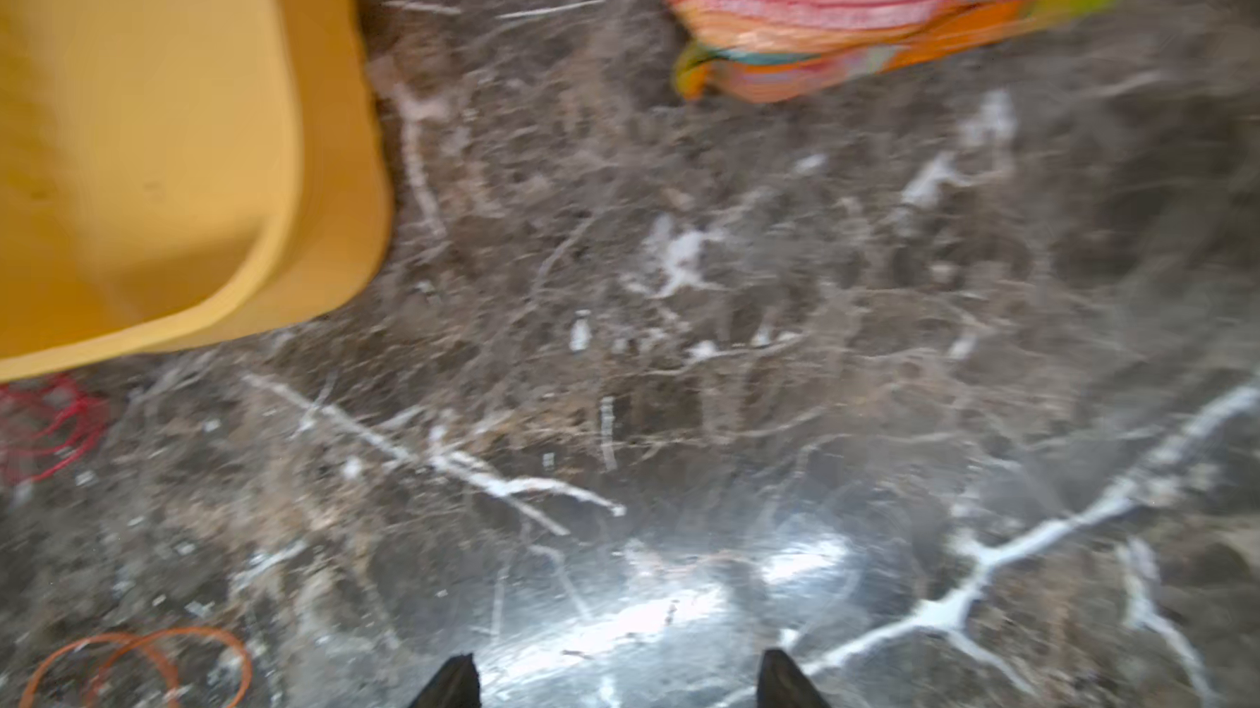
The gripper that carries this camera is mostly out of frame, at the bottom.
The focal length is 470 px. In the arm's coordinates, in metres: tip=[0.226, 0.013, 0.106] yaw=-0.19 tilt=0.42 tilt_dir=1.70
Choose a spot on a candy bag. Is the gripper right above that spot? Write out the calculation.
Candy bag: pixel (780, 44)
Going straight down, the gripper lands at: (647, 523)
Error right in the picture ~ 0.042 m
Error up in the picture ~ 0.150 m
Picture right, in the arm's axes = (cos(yaw), sin(yaw)) = (cos(-0.19), sin(-0.19)) = (0.982, -0.189)
Picture up, in the arm's axes = (-sin(yaw), cos(yaw)) = (0.189, 0.982)
Move = error right * picture right + error up * picture up = 0.042 * (0.982, -0.189) + 0.150 * (0.189, 0.982) = (0.070, 0.139) m
New position = tip + move = (0.226, 0.013) + (0.070, 0.139) = (0.296, 0.152) m
Length of the move = sqrt(0.070**2 + 0.139**2) = 0.156 m
Lined up (within 0.02 m)? 0.156 >= 0.02, so no
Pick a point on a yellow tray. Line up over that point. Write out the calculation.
Yellow tray: pixel (168, 196)
Going straight down, the gripper lands at: (647, 523)
Error right in the picture ~ -0.201 m
Error up in the picture ~ 0.127 m
Picture right, in the arm's axes = (cos(yaw), sin(yaw)) = (cos(-0.19), sin(-0.19)) = (0.982, -0.189)
Picture up, in the arm's axes = (-sin(yaw), cos(yaw)) = (0.189, 0.982)
Move = error right * picture right + error up * picture up = -0.201 * (0.982, -0.189) + 0.127 * (0.189, 0.982) = (-0.173, 0.163) m
New position = tip + move = (0.226, 0.013) + (-0.173, 0.163) = (0.053, 0.176) m
Length of the move = sqrt((-0.173)**2 + 0.163**2) = 0.238 m
Lined up before moving (within 0.02 m)? 0.238 >= 0.02, so no
